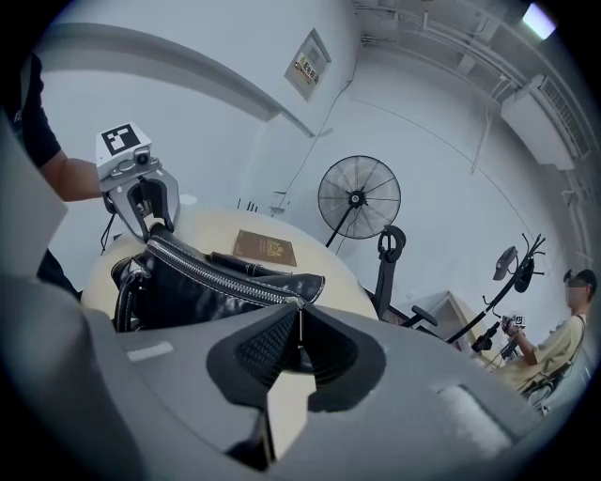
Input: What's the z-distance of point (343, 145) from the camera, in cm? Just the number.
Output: 141.7
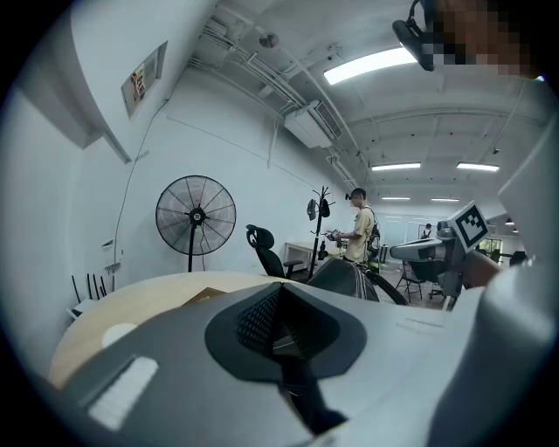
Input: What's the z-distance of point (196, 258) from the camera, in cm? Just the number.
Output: 141.0
